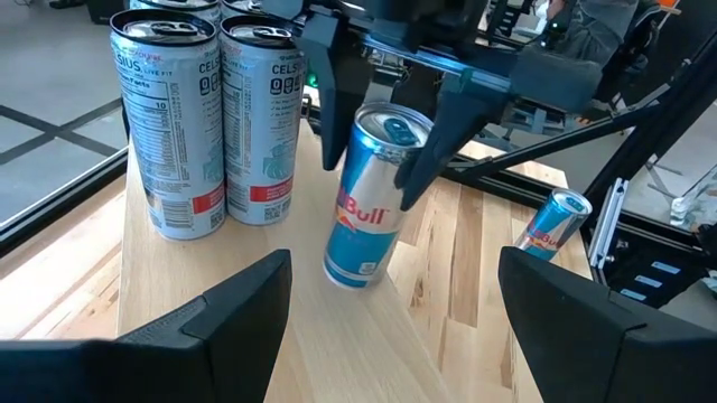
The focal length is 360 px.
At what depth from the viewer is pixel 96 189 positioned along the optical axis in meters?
0.50

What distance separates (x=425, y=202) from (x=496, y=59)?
46.4 centimetres

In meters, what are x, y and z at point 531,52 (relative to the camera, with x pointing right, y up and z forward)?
(0.072, 0.064, 0.152)

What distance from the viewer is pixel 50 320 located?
1.179ft

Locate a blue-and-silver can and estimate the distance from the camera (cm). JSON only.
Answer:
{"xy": [366, 213], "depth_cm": 23.6}

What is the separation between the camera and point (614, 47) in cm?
149.6

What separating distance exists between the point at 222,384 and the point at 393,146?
160 millimetres

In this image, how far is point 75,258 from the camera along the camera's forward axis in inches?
16.38

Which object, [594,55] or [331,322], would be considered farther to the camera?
[594,55]

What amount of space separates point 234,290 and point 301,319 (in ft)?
0.63

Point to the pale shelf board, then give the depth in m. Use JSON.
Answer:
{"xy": [213, 260], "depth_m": 0.280}

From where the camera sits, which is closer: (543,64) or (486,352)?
(543,64)

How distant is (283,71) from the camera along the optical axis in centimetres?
22.7

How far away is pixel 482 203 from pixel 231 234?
0.49 metres

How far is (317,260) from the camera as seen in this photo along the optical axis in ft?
0.99

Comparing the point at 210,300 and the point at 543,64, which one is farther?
the point at 543,64

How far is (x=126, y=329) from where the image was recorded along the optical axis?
0.23m

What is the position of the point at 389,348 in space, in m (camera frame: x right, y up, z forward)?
(0.020, -0.102, 0.255)

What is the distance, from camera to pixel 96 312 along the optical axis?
37.4cm
